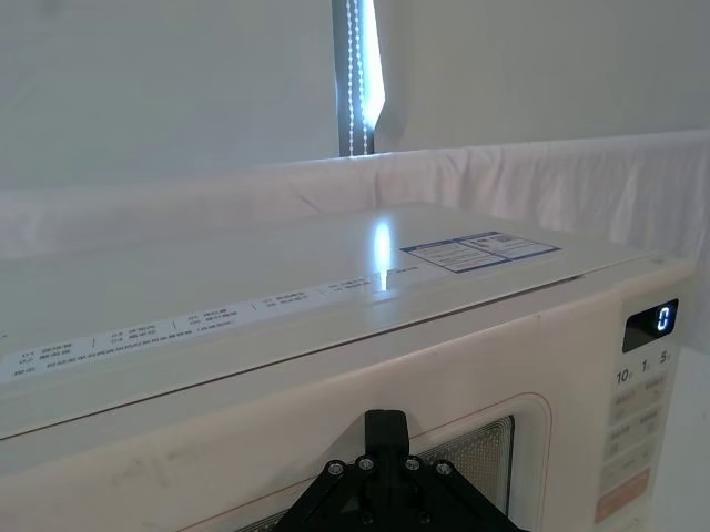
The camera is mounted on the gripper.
the spot at x=125, y=65 depth (from camera)	22.8 in
the door @ x=222, y=454 depth (from camera)	6.2 in
the spot at x=657, y=423 depth (from camera)	11.7 in
the spot at x=259, y=162 depth (from camera)	27.3 in
the spot at x=224, y=464 depth (from camera)	6.3 in
the spot at x=236, y=498 depth (from camera)	6.4 in
